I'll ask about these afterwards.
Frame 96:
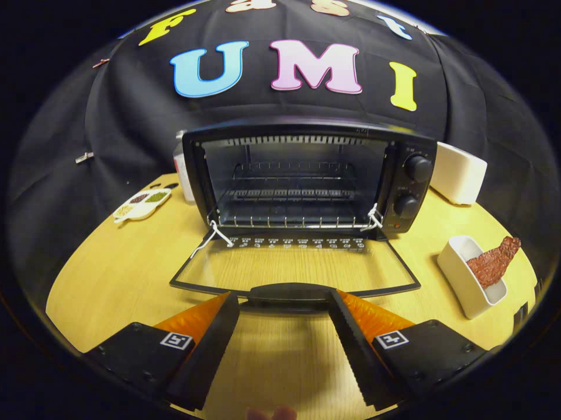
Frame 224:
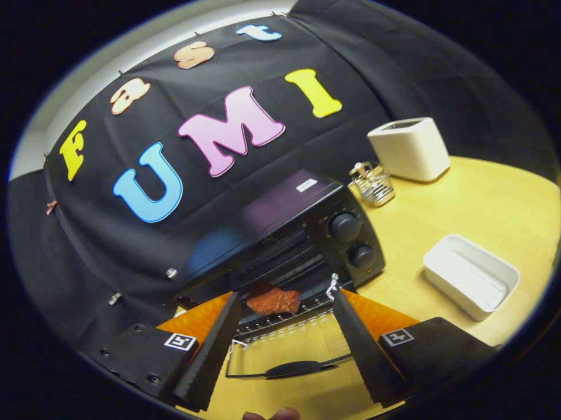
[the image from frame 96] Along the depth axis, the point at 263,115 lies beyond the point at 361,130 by 17.5 inches.
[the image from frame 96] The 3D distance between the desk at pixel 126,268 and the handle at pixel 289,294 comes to 10.9 inches.
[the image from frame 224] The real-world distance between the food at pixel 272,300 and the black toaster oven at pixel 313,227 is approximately 6.0 inches.
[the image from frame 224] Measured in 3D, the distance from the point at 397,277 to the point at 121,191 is 38.6 inches.
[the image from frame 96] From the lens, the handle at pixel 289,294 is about 5.8 inches away.
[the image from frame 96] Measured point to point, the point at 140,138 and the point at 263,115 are 20.5 inches apart.
